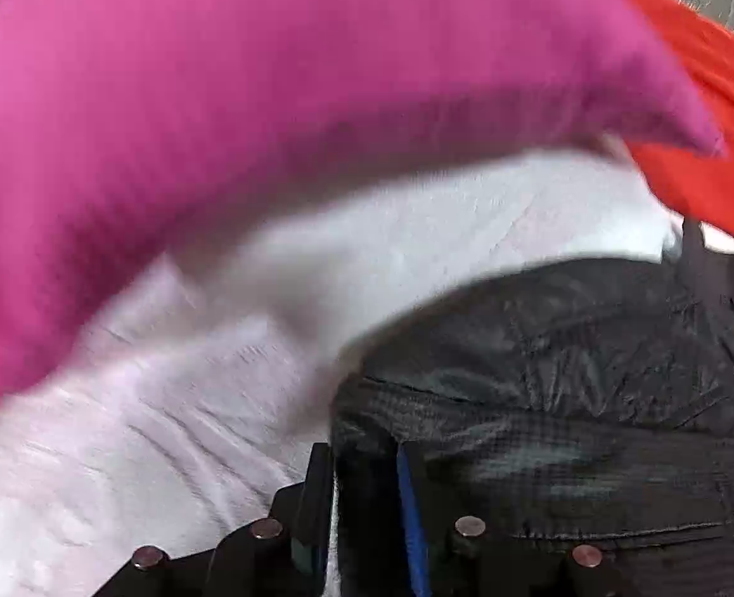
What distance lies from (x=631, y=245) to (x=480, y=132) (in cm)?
12.1

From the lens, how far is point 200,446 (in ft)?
0.475

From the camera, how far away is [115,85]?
0.222 feet

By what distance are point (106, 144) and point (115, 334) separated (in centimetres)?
14.8

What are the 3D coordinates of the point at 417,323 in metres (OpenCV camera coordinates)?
(0.020, 0.010, 0.153)

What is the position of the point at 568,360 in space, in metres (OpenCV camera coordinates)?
(0.079, 0.022, 0.136)

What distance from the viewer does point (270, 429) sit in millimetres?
153

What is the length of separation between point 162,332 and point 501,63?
193 millimetres

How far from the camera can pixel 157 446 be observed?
0.144 m

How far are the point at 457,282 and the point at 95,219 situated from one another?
0.147 meters

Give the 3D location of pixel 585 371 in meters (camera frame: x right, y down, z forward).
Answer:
(0.086, 0.026, 0.133)

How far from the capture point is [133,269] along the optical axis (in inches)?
3.99

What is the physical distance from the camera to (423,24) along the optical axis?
8.8cm

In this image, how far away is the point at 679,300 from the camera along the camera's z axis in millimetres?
162

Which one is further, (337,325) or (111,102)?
(337,325)

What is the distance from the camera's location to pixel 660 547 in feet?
0.282

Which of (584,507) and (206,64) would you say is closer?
(206,64)

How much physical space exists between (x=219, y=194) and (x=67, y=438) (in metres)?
0.150

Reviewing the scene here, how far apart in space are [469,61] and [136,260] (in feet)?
0.375

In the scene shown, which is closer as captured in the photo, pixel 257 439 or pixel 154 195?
pixel 154 195

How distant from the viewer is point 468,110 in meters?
0.118

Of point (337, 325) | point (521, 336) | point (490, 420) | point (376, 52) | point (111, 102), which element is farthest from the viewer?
point (337, 325)

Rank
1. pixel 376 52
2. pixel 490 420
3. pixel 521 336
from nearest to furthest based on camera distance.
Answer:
pixel 376 52 → pixel 490 420 → pixel 521 336
